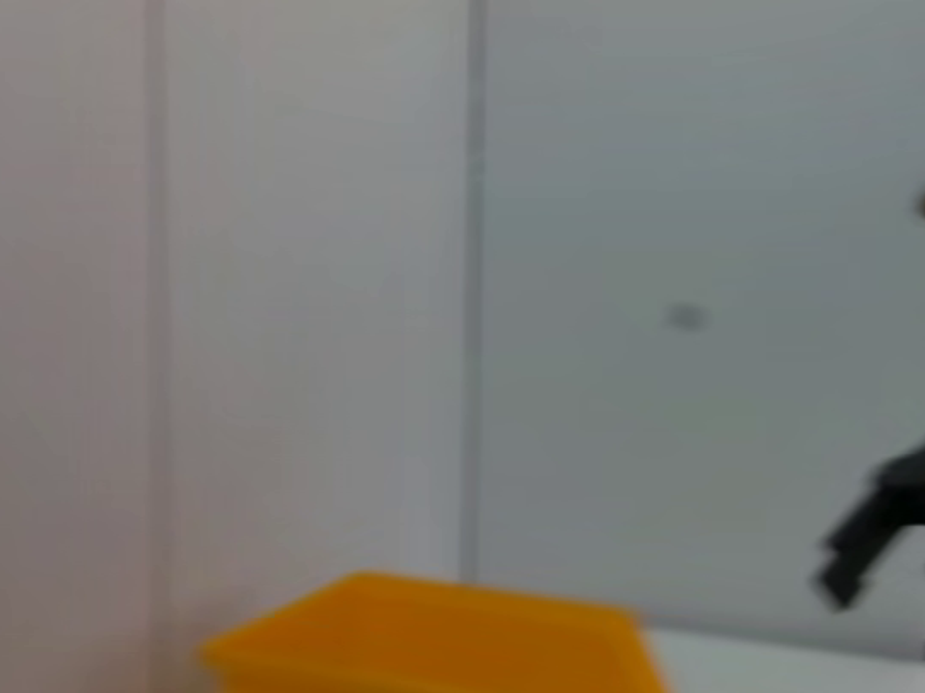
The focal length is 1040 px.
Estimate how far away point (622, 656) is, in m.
0.553
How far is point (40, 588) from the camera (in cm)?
52.9
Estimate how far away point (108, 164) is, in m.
0.561
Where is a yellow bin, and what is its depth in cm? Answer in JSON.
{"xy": [495, 658], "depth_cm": 59.6}
